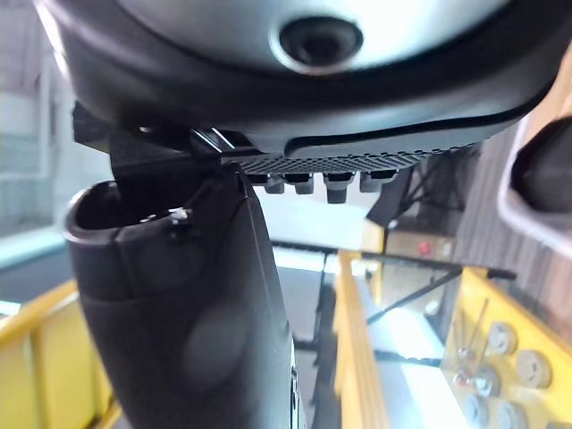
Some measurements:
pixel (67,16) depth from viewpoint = 4.3 cm
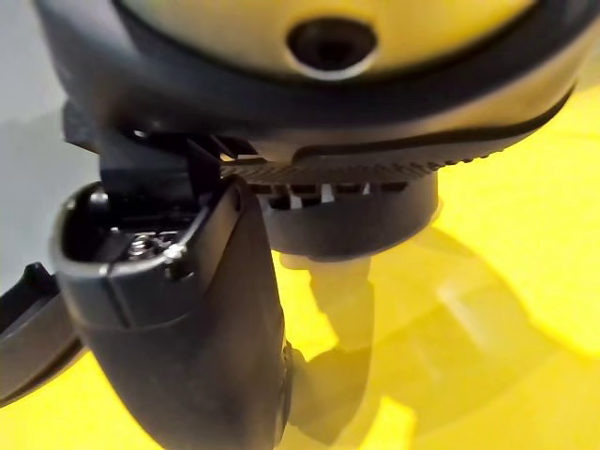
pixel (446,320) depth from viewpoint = 11.4 cm
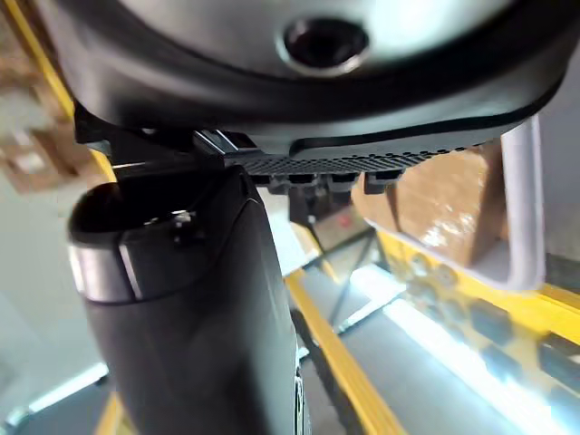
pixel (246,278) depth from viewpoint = 6.4 cm
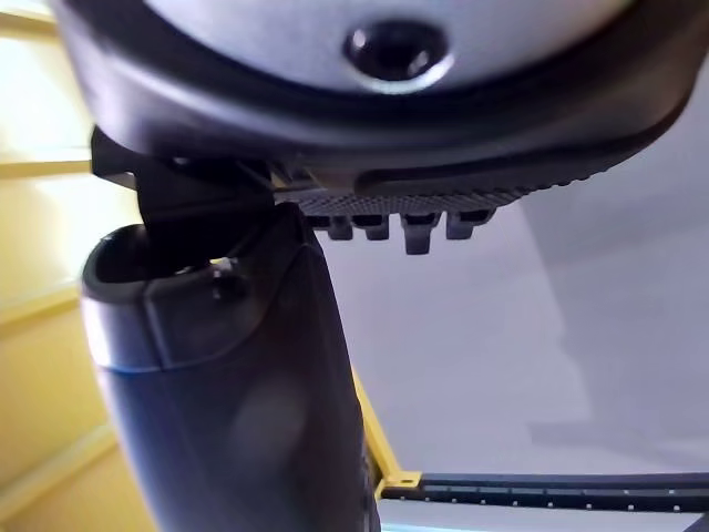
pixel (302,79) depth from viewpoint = 5.3 cm
